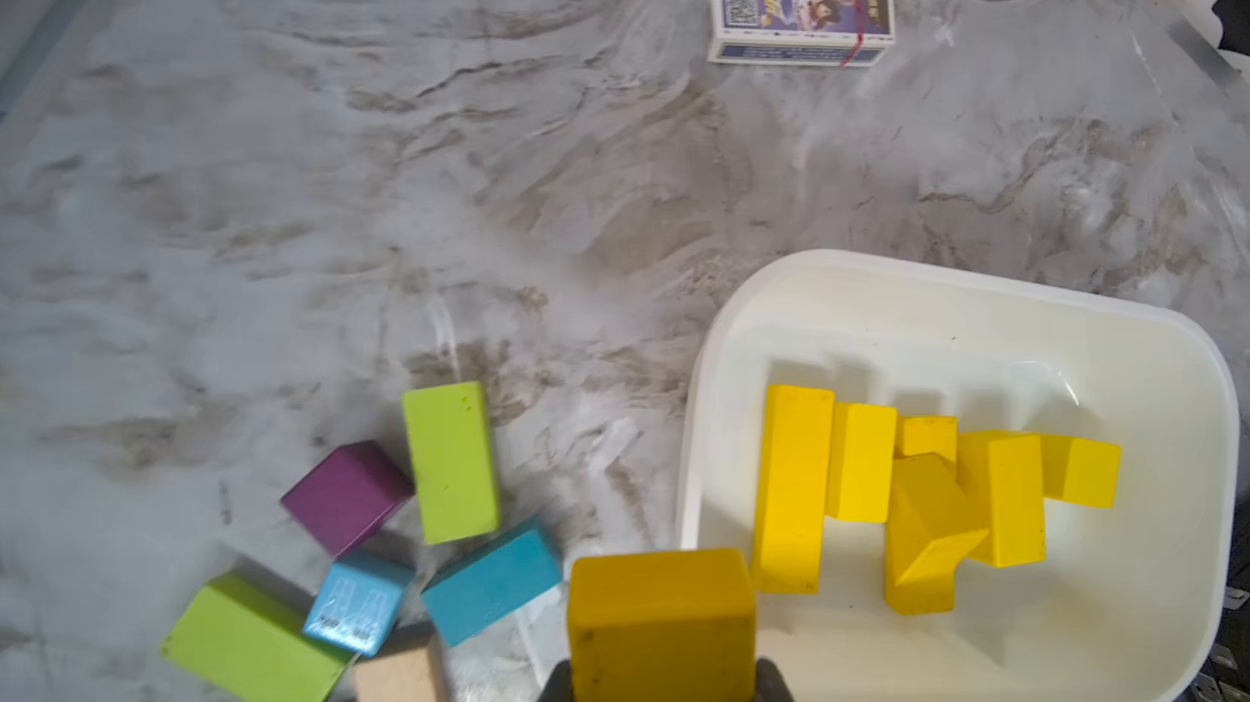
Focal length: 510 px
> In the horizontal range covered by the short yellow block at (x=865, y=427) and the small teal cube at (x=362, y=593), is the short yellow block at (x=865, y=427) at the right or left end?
right
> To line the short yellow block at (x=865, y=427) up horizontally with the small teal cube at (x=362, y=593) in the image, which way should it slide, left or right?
left
